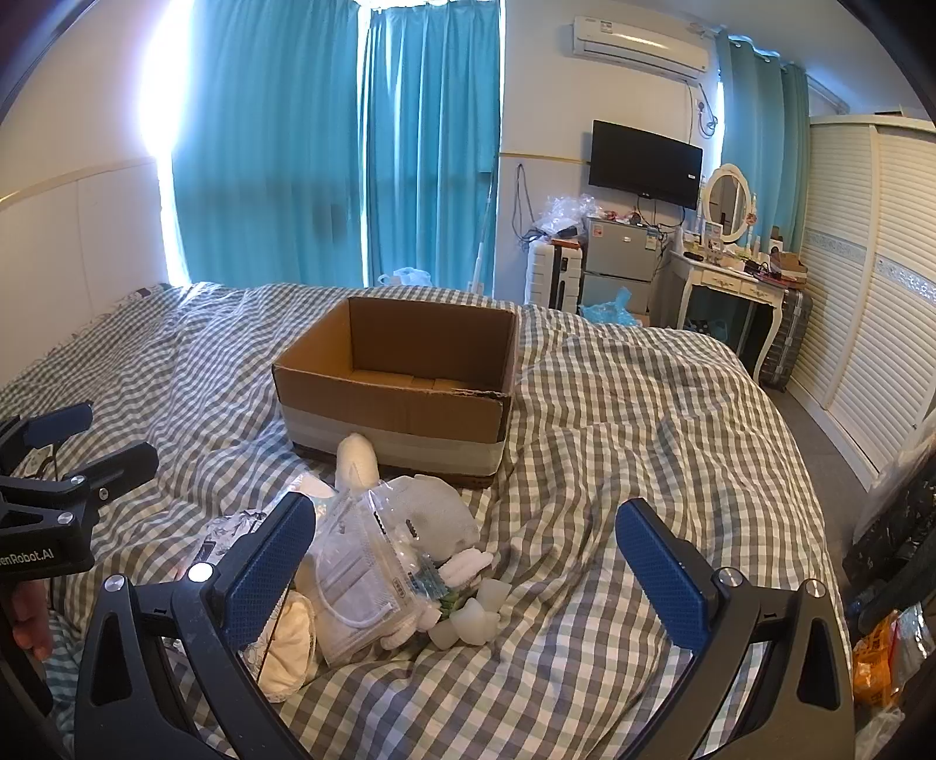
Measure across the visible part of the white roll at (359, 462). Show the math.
Real size ≈ 3.4 cm
Opposite edges: (336, 462), (377, 462)
Size in the image = 377 - 336 = 41 px
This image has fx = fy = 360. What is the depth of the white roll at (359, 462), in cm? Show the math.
Depth = focal length · real size / size in the image = 360 · 3.4 / 41 = 29.9 cm
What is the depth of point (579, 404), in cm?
43.1
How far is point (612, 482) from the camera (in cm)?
29.8
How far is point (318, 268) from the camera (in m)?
1.814
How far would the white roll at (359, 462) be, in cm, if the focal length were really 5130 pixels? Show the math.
Depth = focal length · real size / size in the image = 5130 · 3.4 / 41 = 425.4 cm
